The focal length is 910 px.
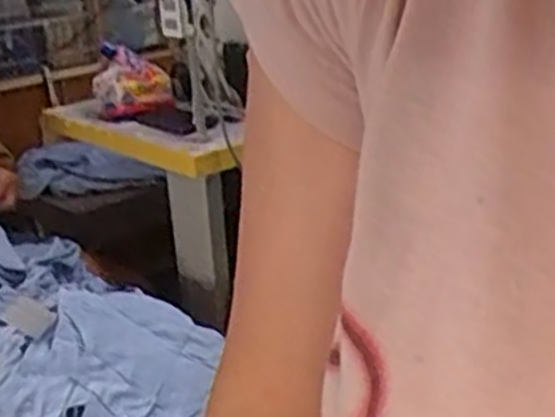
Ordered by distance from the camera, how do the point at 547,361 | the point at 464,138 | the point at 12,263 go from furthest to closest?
the point at 12,263
the point at 464,138
the point at 547,361

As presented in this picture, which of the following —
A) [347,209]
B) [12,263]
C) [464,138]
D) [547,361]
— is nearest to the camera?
[547,361]

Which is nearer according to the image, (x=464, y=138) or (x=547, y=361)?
(x=547, y=361)

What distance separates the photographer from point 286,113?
293 millimetres

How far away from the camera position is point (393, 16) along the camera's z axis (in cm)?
24.1

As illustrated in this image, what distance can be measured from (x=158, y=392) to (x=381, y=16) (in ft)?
3.321

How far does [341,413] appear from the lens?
248 millimetres

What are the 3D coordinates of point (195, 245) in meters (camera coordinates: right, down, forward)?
(-0.152, 0.069, 1.698)

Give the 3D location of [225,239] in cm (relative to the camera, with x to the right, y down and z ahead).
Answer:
(-9.8, 5.9, 171.1)

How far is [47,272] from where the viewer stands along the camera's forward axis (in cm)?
157.6

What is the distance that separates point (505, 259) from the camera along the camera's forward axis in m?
0.212

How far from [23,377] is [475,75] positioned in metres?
1.071

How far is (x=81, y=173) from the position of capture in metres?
2.359

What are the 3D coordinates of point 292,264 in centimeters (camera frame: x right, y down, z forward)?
(0.5, 2.0, 31.2)

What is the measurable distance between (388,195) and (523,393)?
6.4cm

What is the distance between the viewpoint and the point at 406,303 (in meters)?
0.233

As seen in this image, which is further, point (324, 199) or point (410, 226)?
point (324, 199)

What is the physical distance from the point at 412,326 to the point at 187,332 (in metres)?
1.069

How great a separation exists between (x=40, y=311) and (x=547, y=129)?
1133 millimetres

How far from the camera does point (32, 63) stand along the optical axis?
8.337 ft

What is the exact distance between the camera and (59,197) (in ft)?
7.486

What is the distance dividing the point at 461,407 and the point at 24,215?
1606 millimetres
